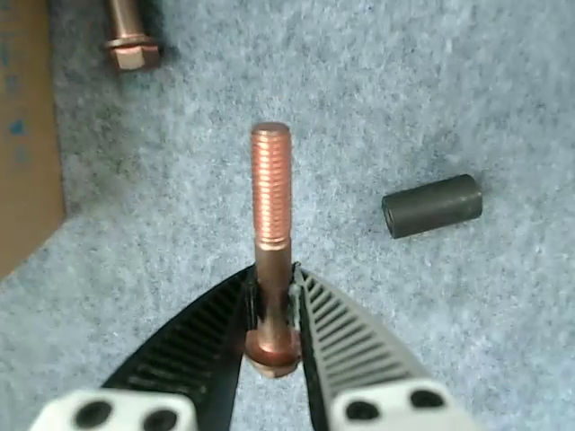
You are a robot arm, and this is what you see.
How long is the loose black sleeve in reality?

36 mm

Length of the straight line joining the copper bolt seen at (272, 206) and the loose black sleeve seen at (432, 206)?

75 mm

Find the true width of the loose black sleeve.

17 mm

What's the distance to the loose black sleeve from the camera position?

154 mm

